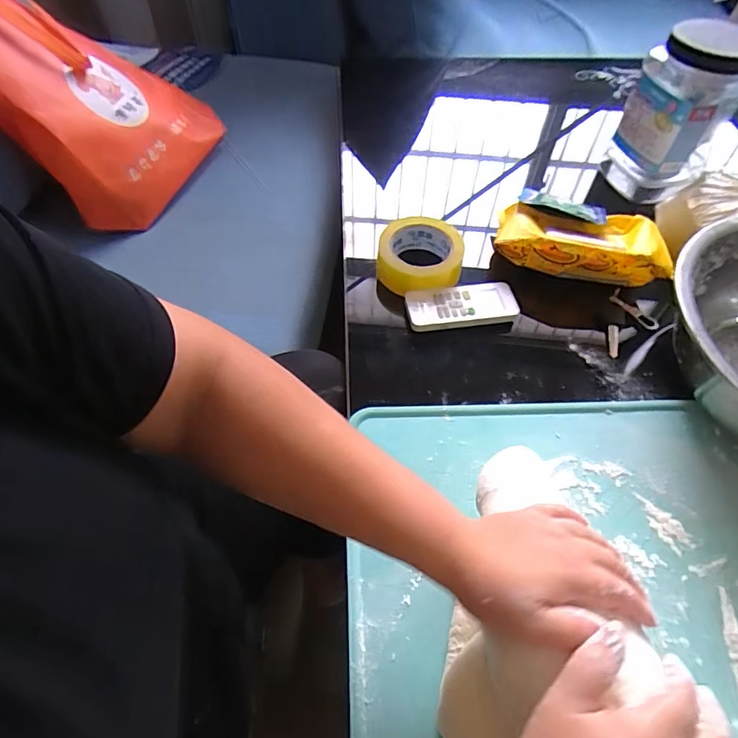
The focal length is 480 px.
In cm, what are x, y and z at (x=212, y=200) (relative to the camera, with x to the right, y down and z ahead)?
(-25.9, -27.9, 79.0)

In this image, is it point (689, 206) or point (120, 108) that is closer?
point (689, 206)

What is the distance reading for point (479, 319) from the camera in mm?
569

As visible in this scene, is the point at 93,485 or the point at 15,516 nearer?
the point at 15,516

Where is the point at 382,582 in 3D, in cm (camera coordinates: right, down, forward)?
(1.1, 18.3, 40.9)

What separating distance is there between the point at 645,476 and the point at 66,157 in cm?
84.1

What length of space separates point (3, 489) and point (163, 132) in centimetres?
75.5

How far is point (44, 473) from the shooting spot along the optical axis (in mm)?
215

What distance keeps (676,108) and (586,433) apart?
0.491 m

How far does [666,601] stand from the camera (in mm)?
407

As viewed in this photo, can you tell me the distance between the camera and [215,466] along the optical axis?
33.5cm

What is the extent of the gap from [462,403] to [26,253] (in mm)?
401

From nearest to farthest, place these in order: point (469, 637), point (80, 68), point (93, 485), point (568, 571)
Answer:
point (93, 485) < point (568, 571) < point (469, 637) < point (80, 68)

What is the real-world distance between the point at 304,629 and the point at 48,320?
2.480 ft

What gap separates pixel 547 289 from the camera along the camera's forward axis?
0.639 meters

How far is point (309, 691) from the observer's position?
774 millimetres

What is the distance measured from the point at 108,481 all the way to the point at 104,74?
2.482ft

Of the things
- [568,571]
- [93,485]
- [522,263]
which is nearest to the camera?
[93,485]

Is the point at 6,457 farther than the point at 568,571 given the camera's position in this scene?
No

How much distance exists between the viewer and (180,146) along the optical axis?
0.790 meters

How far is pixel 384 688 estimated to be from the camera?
1.206 ft

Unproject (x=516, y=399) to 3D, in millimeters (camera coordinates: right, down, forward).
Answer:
(160, 33, 519)

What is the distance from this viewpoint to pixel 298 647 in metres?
0.807
